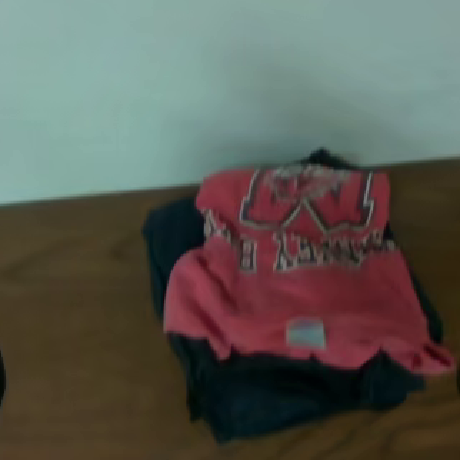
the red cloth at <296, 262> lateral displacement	0.064 meters right
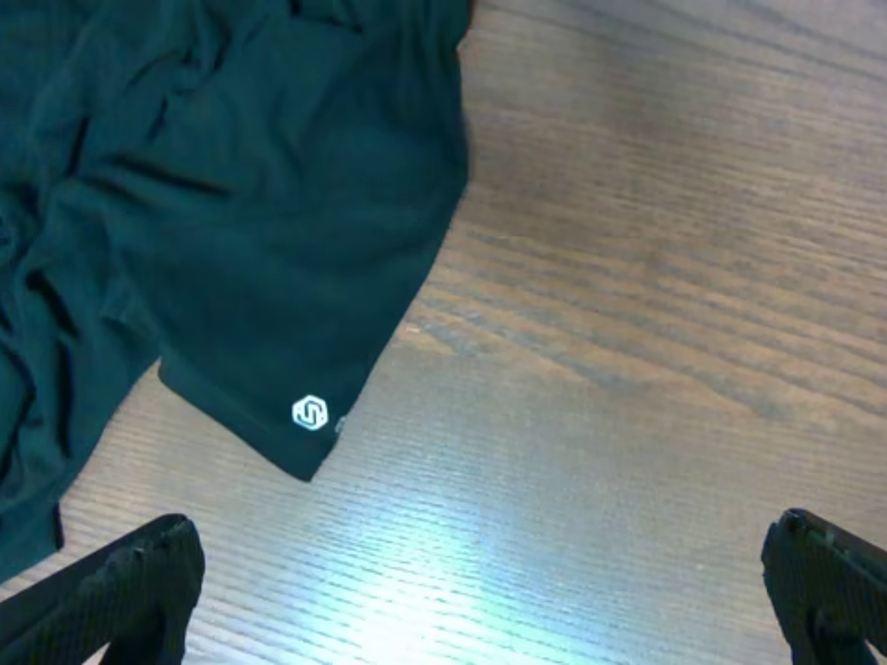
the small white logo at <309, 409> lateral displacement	0.092 meters left
